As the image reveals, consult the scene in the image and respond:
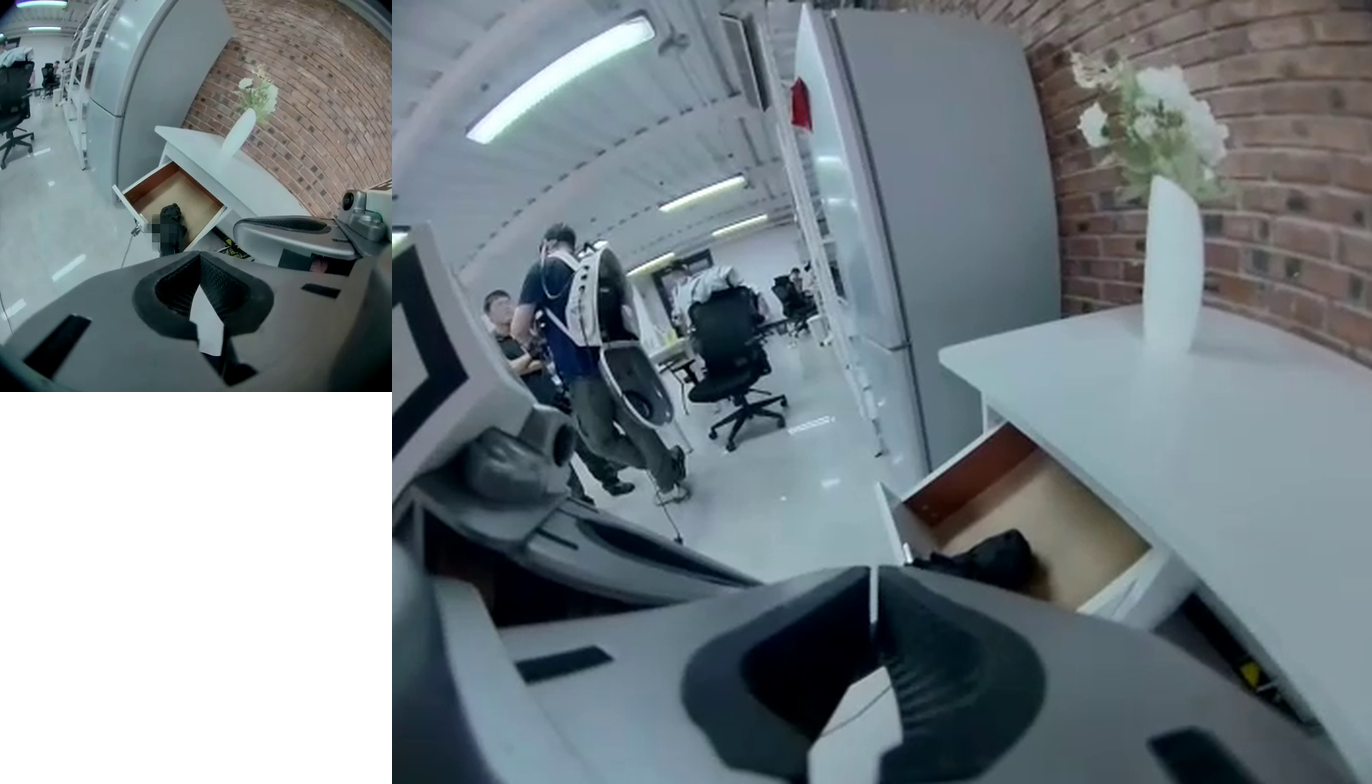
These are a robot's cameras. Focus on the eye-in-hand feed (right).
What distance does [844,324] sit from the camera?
1179 mm

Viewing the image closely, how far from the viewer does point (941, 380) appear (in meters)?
0.76

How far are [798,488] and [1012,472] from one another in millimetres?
1155

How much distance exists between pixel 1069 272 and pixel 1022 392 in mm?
747

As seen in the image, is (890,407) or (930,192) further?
(890,407)

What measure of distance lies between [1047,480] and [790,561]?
3.197 ft

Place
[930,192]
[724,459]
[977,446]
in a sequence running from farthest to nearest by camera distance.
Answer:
[724,459] → [930,192] → [977,446]

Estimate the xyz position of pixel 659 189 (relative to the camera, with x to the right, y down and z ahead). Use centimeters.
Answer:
(-288.9, -273.8, 292.5)

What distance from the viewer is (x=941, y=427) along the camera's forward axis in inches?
32.09

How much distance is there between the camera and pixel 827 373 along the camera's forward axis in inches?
107.86

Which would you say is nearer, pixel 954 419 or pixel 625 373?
pixel 954 419

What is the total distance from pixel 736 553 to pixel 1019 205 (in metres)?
1.55

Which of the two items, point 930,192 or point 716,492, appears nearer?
point 930,192

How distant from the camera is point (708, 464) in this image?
1.73m

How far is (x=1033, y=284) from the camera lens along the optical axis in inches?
28.97

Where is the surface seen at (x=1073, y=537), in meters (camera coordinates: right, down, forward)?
(0.265, 0.195, 0.333)

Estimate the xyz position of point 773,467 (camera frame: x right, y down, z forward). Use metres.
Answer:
(-0.614, 0.426, 1.567)

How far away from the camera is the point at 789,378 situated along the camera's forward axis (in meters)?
2.86

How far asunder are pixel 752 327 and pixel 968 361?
1.98 metres

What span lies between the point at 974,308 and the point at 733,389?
5.172ft

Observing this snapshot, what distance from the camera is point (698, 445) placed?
2.00 metres

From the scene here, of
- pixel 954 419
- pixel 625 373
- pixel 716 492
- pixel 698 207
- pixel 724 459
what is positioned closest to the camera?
pixel 954 419

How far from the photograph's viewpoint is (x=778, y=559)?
1.00 metres
